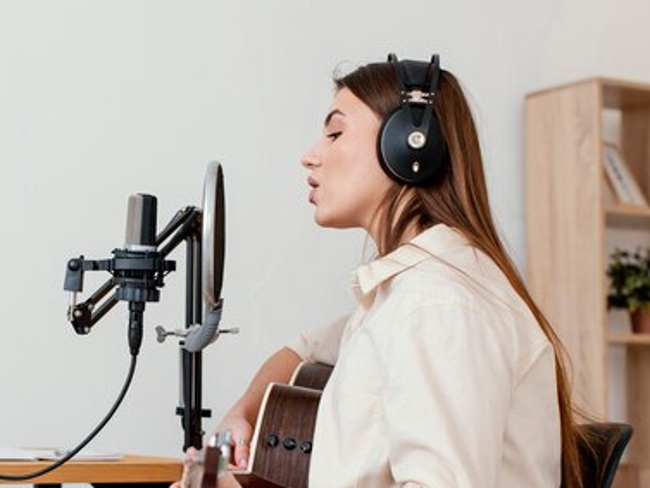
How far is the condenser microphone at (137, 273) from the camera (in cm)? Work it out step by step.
Edges: (131, 194), (136, 351)
Actual size across the view ≈ 20.7 cm
Size in pixels = √((136 - 131)² + (351 - 194)²) = 157 px
Focal length ≈ 1330 px
Depth = focal length · actual size / size in pixels = 1330 · 20.7 / 157 = 175.4 cm
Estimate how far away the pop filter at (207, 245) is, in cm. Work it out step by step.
Edges: (221, 164), (197, 352)
Actual size across the view ≈ 23.3 cm
Size in pixels = √((221 - 197)² + (352 - 164)²) = 190 px
Depth = focal length · actual size / size in pixels = 1330 · 23.3 / 190 = 163.1 cm
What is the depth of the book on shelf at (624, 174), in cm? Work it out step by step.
Edges: (604, 143), (640, 206)
Actual size across the view ≈ 19.6 cm
Size in pixels = √((640 - 604)² + (206 - 143)²) = 73 px
Depth = focal length · actual size / size in pixels = 1330 · 19.6 / 73 = 357.1 cm
